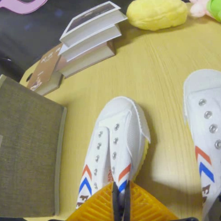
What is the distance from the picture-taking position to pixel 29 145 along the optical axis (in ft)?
0.746

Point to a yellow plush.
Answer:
(157,12)

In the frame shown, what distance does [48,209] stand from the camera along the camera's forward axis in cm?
20.2

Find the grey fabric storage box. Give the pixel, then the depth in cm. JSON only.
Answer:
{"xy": [20, 154], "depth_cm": 20.4}

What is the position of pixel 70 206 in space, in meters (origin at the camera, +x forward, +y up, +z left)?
(0.212, -0.199, 0.080)

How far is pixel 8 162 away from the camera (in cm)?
17.7

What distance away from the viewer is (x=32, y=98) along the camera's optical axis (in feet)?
0.854

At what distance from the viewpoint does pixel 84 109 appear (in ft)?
1.024

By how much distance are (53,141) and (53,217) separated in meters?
0.192

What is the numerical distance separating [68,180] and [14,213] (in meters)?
0.134

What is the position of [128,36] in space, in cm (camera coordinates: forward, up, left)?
(36.4, 23.9, -4.5)

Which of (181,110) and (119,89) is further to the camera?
(119,89)

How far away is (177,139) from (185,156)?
29 mm

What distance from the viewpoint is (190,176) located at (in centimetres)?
14.9

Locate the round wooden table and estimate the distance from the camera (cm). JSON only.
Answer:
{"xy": [164, 67], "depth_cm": 25.8}

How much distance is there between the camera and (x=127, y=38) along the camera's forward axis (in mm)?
362

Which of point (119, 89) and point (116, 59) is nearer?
point (119, 89)

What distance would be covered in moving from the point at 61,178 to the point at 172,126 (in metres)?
0.234

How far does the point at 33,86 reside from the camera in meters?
0.451

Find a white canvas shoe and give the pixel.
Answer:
[117, 139]

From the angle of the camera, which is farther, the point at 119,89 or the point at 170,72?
the point at 119,89
